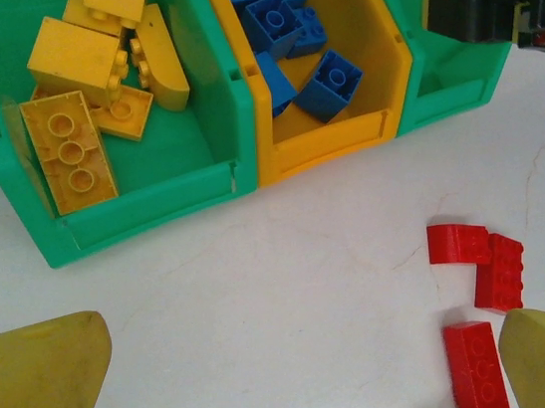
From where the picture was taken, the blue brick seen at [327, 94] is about 27.3 cm away.
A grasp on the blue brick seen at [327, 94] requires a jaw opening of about 3.3 cm.
